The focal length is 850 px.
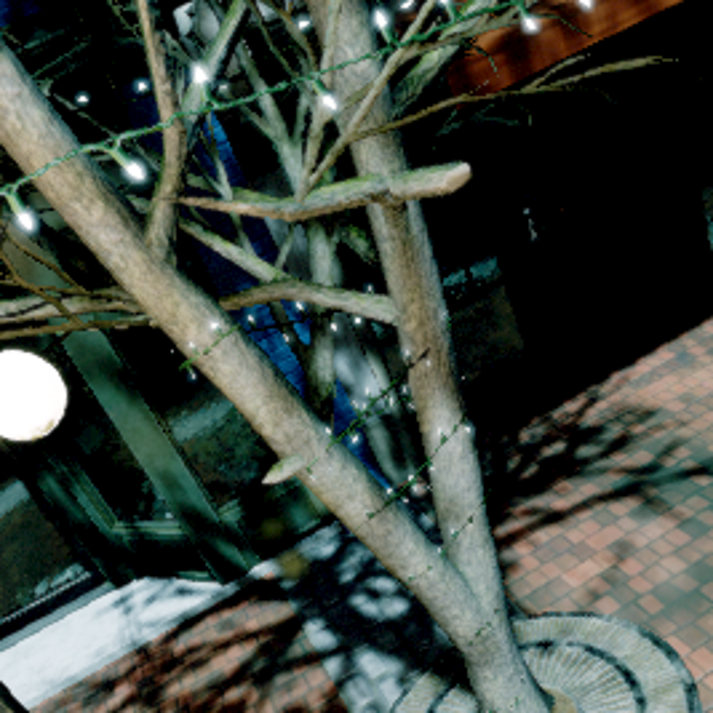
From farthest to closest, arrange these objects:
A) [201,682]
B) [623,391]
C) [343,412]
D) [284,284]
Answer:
[623,391] > [343,412] > [201,682] > [284,284]

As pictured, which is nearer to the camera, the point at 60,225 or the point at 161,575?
the point at 60,225

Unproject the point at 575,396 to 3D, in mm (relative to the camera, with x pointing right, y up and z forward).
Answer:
(1967, -399, 7588)

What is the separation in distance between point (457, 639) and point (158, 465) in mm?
3279

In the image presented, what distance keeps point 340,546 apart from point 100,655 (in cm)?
211

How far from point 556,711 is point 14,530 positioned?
5025mm

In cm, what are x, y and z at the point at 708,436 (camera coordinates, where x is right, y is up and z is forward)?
(265, -62, 621)

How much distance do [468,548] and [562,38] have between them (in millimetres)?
3014

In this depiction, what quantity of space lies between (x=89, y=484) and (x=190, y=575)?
1.12 metres

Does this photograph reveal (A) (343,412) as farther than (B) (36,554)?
No

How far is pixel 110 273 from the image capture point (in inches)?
127

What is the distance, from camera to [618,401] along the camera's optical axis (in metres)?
7.21

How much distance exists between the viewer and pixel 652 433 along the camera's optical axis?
654cm

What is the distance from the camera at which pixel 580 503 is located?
20.0 feet

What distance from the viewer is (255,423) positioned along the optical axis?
3.34 m

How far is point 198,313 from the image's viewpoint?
3134 millimetres

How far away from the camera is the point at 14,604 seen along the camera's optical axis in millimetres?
7517

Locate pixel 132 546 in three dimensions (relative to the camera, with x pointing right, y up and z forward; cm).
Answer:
(-193, -169, 746)

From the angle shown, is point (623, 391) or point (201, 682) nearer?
point (201, 682)

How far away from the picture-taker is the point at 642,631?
4.64 metres

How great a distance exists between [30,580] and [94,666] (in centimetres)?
123

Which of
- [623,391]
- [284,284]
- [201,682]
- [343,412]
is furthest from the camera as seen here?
[623,391]

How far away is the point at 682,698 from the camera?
13.4 feet
